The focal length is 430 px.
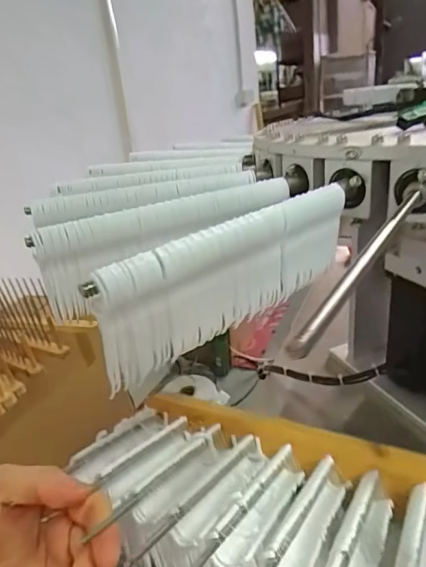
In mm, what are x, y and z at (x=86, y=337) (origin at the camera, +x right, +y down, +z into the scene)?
(-337, 145, 1159)

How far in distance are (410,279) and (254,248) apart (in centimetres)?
31.9

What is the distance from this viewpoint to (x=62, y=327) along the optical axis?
114.8 centimetres

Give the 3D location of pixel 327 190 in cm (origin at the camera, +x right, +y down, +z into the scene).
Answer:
(8.6, -7.0, 32.4)

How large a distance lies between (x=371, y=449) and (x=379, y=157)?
8.10 inches

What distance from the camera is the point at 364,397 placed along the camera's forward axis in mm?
570

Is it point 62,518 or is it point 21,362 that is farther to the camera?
point 21,362

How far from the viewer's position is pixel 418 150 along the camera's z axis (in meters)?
0.314

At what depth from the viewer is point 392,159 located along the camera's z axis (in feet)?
1.051

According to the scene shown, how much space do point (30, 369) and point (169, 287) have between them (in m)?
0.860

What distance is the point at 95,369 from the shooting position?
1201mm

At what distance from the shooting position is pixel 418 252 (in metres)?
0.501

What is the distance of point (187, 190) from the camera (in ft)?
2.000

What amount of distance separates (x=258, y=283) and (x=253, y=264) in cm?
1.8

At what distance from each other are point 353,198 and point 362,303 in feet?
1.034

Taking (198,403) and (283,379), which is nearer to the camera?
(198,403)

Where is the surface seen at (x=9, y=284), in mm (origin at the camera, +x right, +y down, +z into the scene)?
(-568, 3, 1211)

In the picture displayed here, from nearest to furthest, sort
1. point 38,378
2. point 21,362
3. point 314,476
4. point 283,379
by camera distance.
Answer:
point 314,476 → point 283,379 → point 21,362 → point 38,378

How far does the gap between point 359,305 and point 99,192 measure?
1.352 ft

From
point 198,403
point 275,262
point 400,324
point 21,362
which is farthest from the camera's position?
point 21,362

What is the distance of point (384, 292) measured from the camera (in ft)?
2.000

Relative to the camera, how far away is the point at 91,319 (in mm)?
1118

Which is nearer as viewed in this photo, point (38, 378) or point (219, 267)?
point (219, 267)
